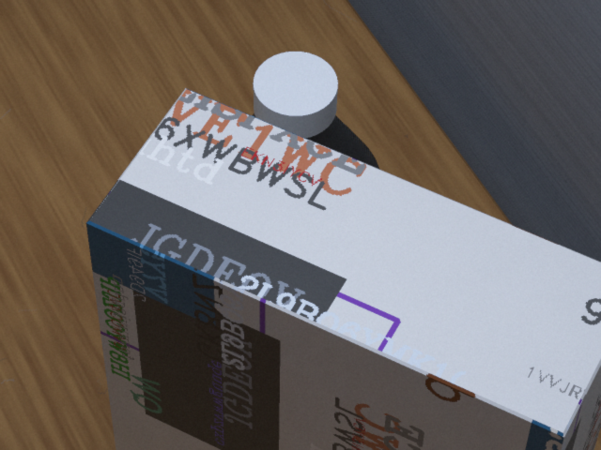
> Give me the range from the camera to the point at (481, 433). Give it in meters. Round it.
0.57
> Give me the depth of the point at (259, 51). Give it in meters. Round it.
0.93
> Quick one: depth of the point at (436, 90)? Give it in meters. Round it.
0.97
> Please compute the straight-line distance between the point at (481, 433) and the point at (259, 51). Give it in meters. Round it.
0.39
> what depth is the point at (101, 395) at
Give it in meters. Round it.
0.81
> What depth would a depth sensor at the camera report for the point at (531, 292)? Give it in meters. Round it.
0.58
> How much distance lies between the point at (187, 414) and the point at (223, 219), point to point? Give it in meters. Round it.
0.10
> Is the point at (187, 414) less than 0.9 metres out from the lens? Reply YES or NO.
YES
